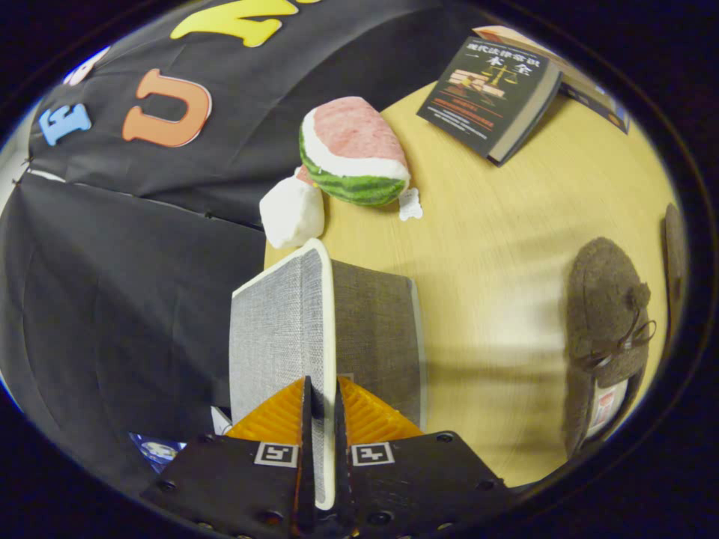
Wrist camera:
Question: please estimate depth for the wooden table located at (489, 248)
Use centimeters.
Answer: 25.0

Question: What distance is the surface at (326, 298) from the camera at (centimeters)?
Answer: 14.1

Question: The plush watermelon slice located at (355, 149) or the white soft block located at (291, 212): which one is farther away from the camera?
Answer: white soft block

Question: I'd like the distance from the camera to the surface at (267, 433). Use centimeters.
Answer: 7.0

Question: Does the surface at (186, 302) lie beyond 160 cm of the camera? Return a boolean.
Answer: False

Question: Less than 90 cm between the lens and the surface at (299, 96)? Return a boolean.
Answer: True

